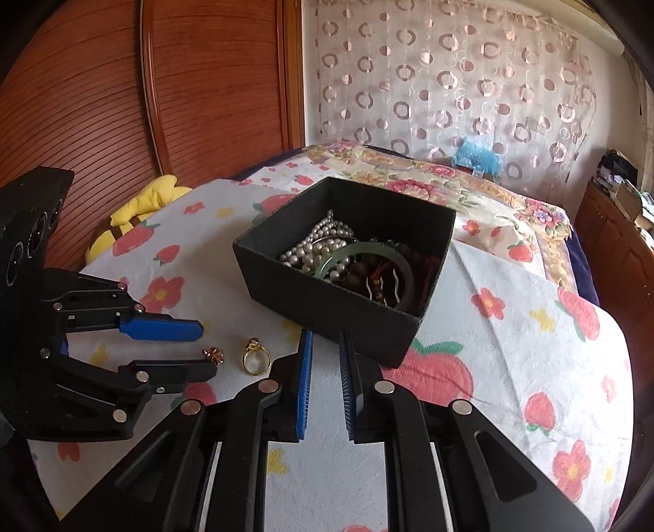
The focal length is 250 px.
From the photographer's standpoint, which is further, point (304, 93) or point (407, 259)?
point (304, 93)

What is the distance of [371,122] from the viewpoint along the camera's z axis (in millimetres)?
1762

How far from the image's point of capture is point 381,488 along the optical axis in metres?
0.098

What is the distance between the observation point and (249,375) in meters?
0.151

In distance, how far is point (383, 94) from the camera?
155.0 centimetres

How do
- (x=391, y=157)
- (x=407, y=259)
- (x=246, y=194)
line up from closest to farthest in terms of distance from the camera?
1. (x=407, y=259)
2. (x=246, y=194)
3. (x=391, y=157)

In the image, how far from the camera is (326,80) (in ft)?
5.459

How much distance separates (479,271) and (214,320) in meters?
0.244

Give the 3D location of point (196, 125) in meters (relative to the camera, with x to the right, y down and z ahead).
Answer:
(-0.486, -0.563, 0.731)

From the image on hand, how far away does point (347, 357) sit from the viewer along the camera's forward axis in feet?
0.323

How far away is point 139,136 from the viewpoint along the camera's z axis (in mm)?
573

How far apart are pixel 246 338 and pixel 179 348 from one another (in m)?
0.056

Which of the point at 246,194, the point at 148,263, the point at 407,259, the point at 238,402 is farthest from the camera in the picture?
the point at 246,194

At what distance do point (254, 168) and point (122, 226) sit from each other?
667 millimetres

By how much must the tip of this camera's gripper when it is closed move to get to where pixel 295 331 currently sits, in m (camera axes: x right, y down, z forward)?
(-0.023, 0.003, 0.047)

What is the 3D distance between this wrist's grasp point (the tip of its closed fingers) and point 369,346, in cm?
3.2

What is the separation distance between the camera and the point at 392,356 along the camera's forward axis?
0.463ft

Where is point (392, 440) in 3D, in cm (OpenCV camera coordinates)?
(2.0, 5.0, 6.2)

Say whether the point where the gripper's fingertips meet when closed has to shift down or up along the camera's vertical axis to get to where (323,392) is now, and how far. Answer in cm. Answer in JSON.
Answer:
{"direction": "down", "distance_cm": 3.5}

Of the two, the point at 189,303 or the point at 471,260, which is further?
the point at 471,260

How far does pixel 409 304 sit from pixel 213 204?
30.2 cm

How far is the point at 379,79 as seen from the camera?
147.5 centimetres

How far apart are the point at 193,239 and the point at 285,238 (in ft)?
0.451

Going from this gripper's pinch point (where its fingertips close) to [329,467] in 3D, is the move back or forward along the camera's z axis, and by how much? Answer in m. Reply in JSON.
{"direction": "back", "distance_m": 0.020}

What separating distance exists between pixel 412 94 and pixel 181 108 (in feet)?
5.274

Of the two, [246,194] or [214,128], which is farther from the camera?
[214,128]

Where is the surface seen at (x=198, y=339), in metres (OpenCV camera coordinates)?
(-0.093, 0.046, 0.162)
